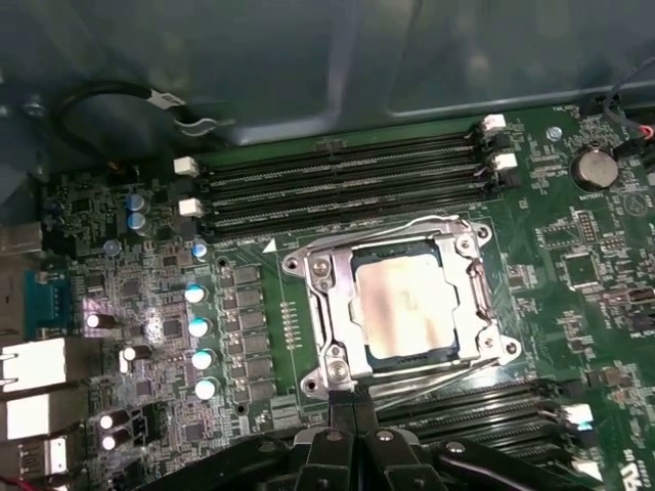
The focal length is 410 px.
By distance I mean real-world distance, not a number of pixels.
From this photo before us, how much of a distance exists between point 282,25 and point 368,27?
0.030 meters

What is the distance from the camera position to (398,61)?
162mm

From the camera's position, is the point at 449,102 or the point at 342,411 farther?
the point at 449,102

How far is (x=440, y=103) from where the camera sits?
199mm

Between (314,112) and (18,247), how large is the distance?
138 millimetres

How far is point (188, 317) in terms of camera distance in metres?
0.184

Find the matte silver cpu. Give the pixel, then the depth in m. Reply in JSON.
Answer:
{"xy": [404, 308], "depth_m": 0.182}

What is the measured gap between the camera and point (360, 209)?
7.69 inches

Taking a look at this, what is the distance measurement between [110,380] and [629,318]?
0.244 meters

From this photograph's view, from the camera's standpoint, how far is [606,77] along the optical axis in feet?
0.657

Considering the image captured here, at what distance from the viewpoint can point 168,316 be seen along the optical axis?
0.184 meters

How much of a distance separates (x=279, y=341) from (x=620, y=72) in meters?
0.210

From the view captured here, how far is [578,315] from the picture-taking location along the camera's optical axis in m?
0.193

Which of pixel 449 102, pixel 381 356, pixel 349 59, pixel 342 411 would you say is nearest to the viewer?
pixel 342 411

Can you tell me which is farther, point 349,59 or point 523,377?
point 523,377

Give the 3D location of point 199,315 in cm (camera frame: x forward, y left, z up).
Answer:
(18.4, 5.7, -3.0)

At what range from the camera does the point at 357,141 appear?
0.675ft

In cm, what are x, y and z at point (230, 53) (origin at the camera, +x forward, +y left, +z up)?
(14.4, 3.4, 7.0)
